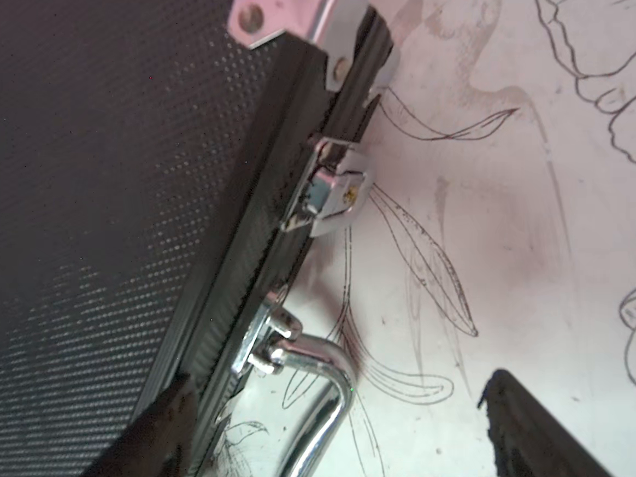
In its own camera frame, must the tool tip rise or drop to point straight at the silver latch at x=337, y=198? Reply in plain English. To aim directly at the silver latch at x=337, y=198, the end effector must shift, in its own camera frame, up.
In its own camera frame, must the tool tip rise or drop to point straight at the chrome handle at x=331, y=416? Reply in plain English. To aim directly at the chrome handle at x=331, y=416, the end effector must shift, in its own camera frame, down.
Along the gripper's forward direction, how far do the fingertips have left to the chrome handle at x=331, y=416? Round it. Reply in plain English. Moving straight along its axis, the tool tip reaches the level of the chrome handle at x=331, y=416 after 3 cm.
How far forward is the silver latch at x=337, y=198, measured from the fingertips along where the gripper points? Round it. Reply in plain English. In the gripper's forward direction, the gap from the tips to the silver latch at x=337, y=198 measures 3 cm.
